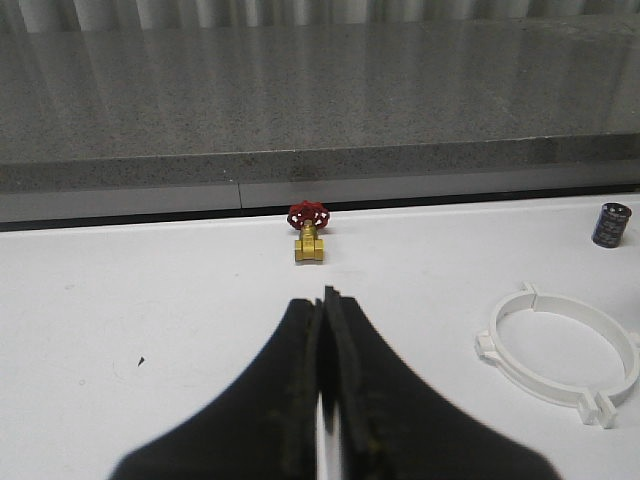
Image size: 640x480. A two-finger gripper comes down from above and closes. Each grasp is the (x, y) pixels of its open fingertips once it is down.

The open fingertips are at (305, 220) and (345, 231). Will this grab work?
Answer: No

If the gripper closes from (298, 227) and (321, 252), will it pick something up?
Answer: No

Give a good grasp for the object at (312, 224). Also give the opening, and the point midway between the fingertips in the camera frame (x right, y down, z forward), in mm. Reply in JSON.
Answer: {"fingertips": [[290, 240], [326, 238]], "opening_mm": 43, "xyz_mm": [-15, 26, 585]}

